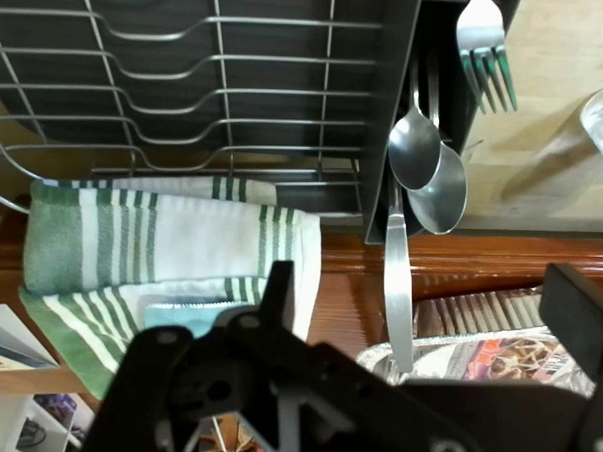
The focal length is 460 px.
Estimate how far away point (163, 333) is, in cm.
10.6
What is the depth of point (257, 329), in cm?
11.2
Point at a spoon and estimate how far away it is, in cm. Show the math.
Location: (414, 140)
Endpoints: (414, 44), (414, 189)
Apparent span = 189 − 44 = 145 px
Physical span ≈ 9.8 cm
Distance from the camera = focal length × physical span / apparent span = 460 × 9.8 / 145 = 31.1 cm
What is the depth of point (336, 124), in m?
0.43
